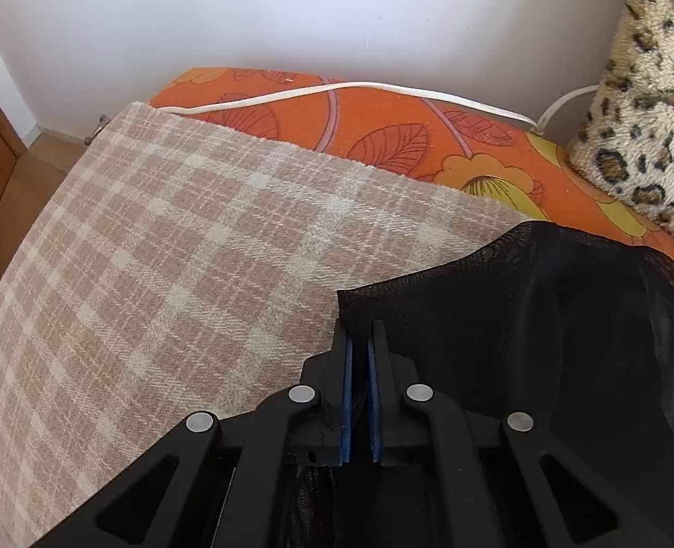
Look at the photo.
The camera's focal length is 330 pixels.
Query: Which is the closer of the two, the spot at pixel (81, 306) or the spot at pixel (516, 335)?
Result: That's the spot at pixel (516, 335).
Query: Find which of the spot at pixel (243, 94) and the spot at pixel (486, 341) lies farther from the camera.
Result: The spot at pixel (243, 94), I'd say.
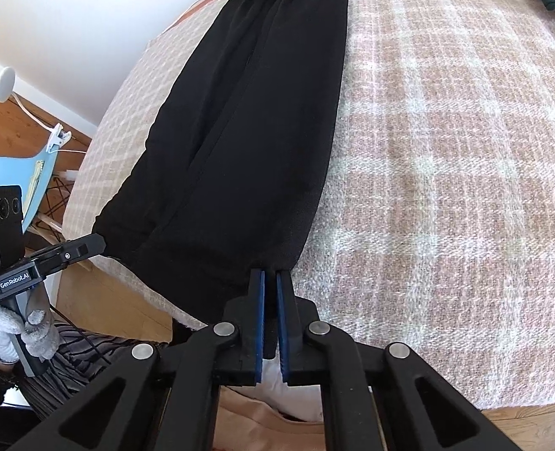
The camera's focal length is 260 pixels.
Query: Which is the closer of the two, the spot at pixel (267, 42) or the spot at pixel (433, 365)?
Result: That's the spot at pixel (433, 365).
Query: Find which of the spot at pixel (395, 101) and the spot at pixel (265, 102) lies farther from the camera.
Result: The spot at pixel (265, 102), I'd say.
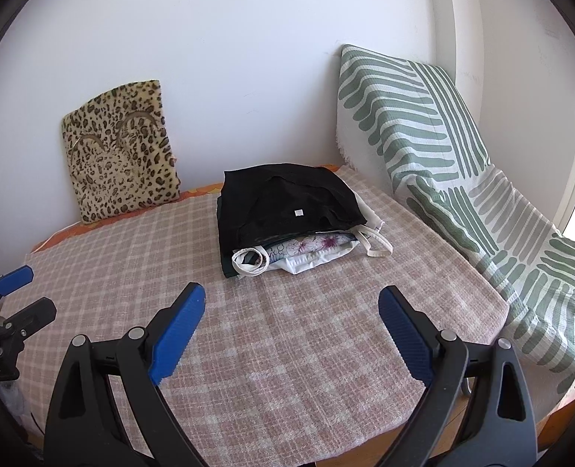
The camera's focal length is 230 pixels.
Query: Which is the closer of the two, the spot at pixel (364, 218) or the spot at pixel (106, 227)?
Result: That's the spot at pixel (364, 218).
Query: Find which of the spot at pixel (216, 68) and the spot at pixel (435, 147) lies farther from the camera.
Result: The spot at pixel (435, 147), I'd say.
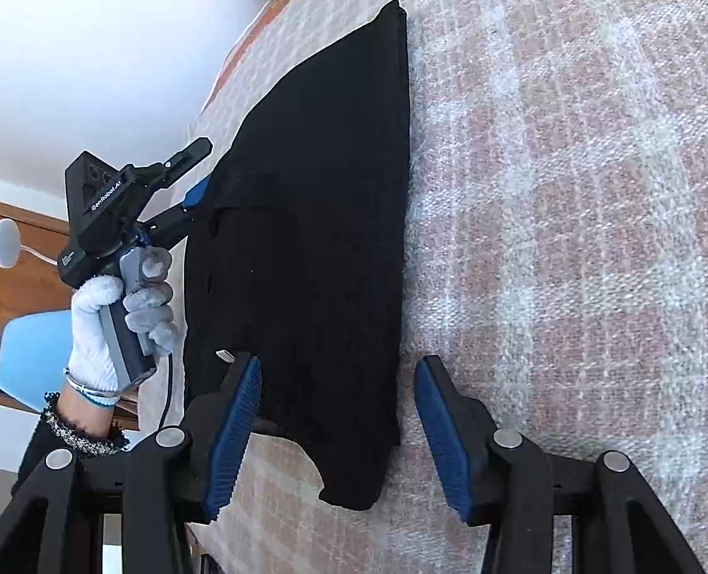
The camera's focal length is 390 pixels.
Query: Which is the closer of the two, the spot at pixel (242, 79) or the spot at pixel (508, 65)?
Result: That's the spot at pixel (508, 65).
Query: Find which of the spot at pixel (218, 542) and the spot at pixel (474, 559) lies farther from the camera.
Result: The spot at pixel (218, 542), I'd say.
